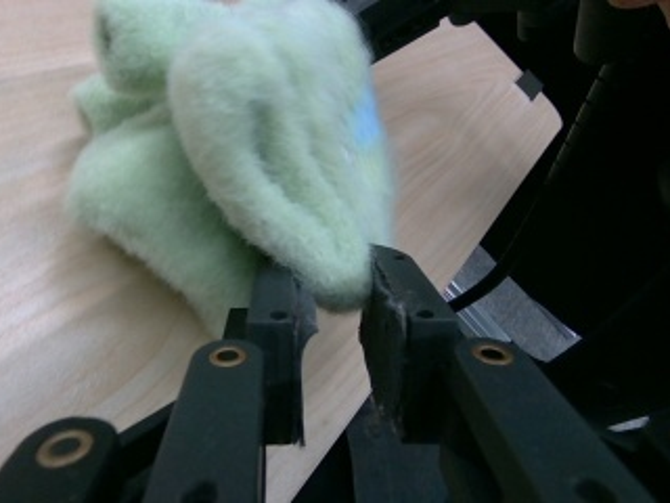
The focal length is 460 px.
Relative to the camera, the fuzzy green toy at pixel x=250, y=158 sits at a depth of 8.8 cm.
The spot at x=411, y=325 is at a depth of 7.2 cm.
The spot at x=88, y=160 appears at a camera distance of 9.7 cm.
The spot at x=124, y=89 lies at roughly 9.7 cm from the camera.
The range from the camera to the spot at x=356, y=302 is 9.1 cm.
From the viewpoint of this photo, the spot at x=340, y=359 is 14.5 cm away.
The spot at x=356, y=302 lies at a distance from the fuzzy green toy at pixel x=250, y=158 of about 3.5 cm.
